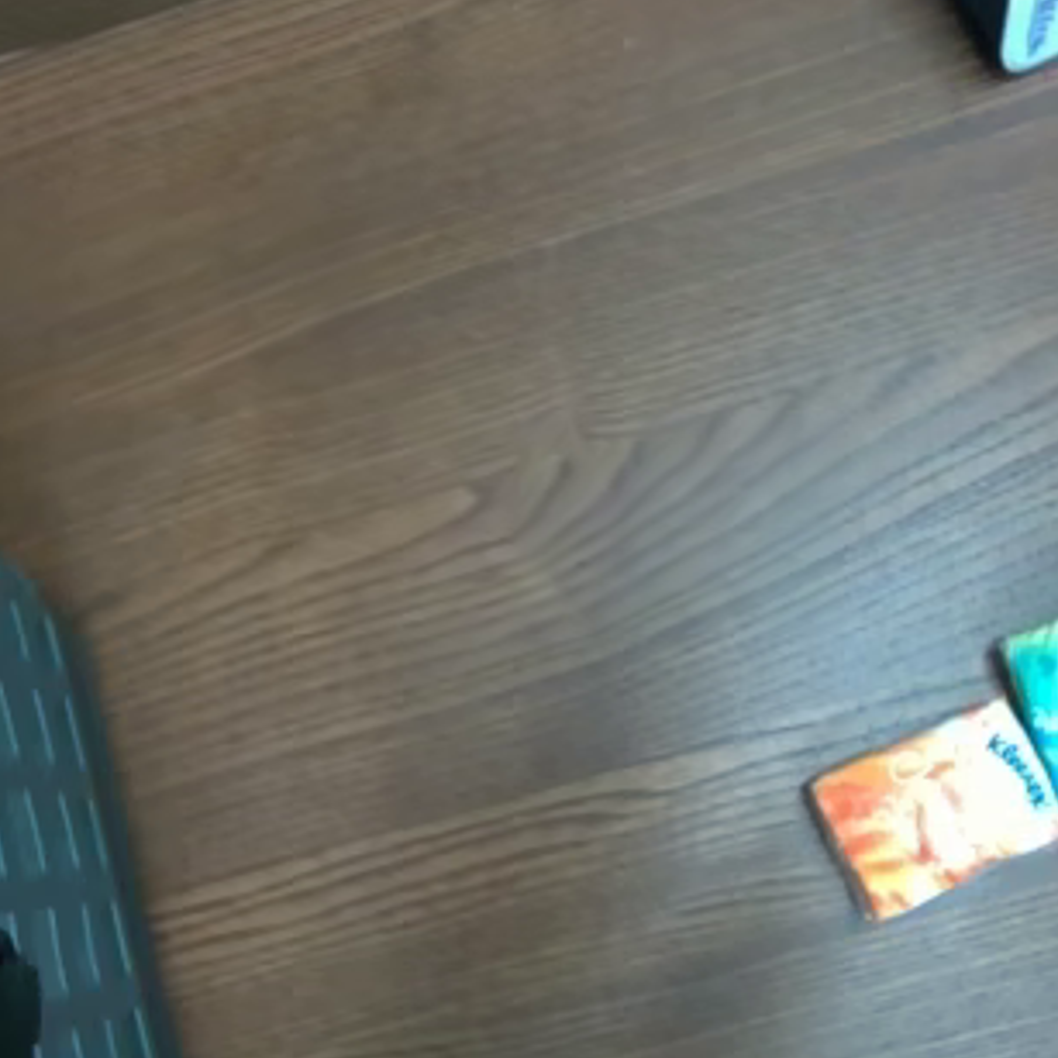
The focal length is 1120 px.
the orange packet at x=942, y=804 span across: 48 millimeters.
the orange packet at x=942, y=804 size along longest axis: 75 millimeters.
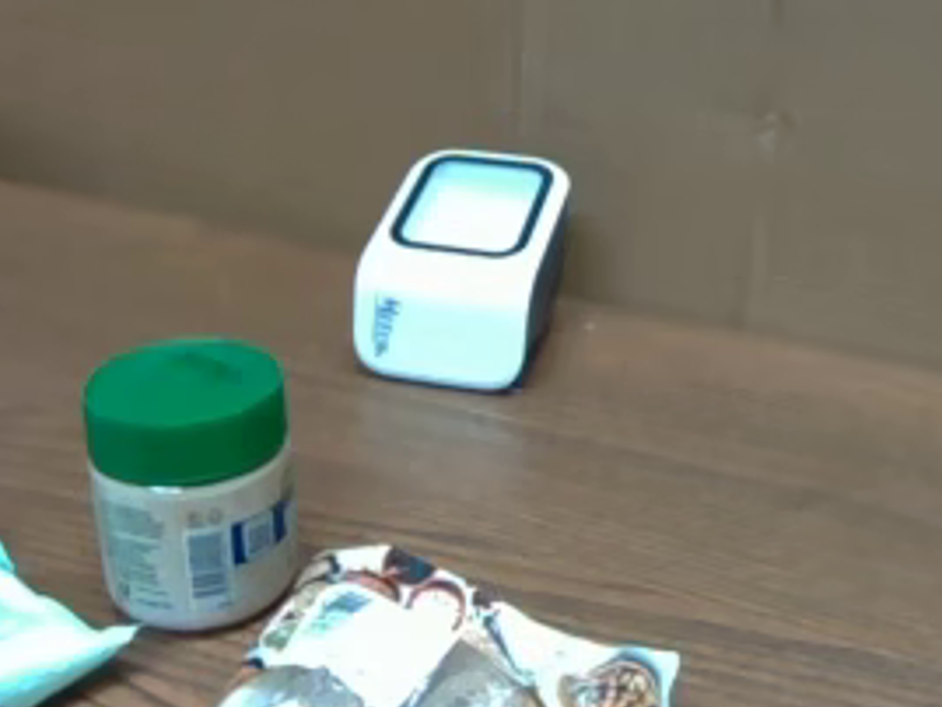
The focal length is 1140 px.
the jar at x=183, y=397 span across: 62 millimeters.
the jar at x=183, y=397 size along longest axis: 99 millimeters.
